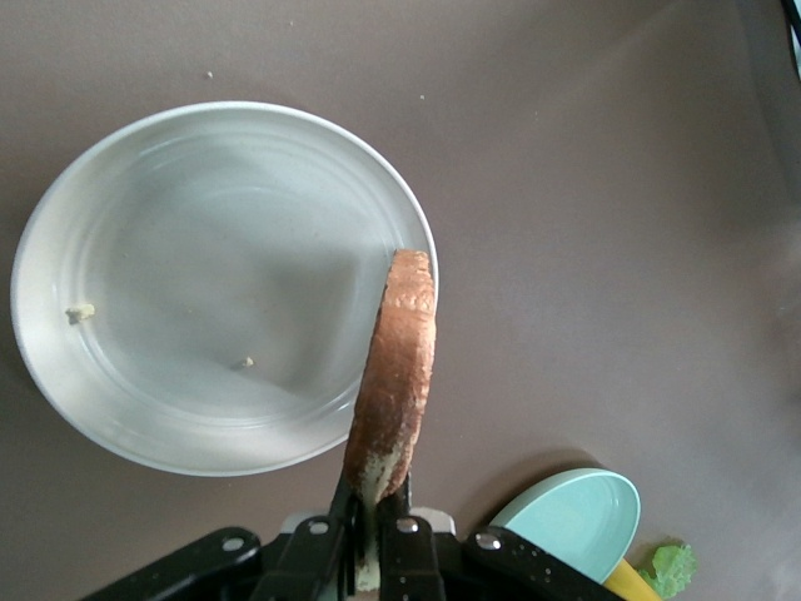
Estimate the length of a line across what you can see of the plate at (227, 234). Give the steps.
Real span ~ 18.2 cm
Edges: (115, 452), (311, 115)
Span in pixels = sqrt((311 - 115)**2 + (452 - 115)**2) = 390 px
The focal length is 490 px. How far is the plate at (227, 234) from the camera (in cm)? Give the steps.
Depth = focal length * real span / span in pixels = 490 * 18.2 / 390 = 22.9 cm
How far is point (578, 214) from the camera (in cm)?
32.9
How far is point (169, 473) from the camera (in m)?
0.28
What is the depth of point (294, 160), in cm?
23.3
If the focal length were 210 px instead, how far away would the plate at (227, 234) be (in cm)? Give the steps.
Depth = focal length * real span / span in pixels = 210 * 18.2 / 390 = 9.8 cm
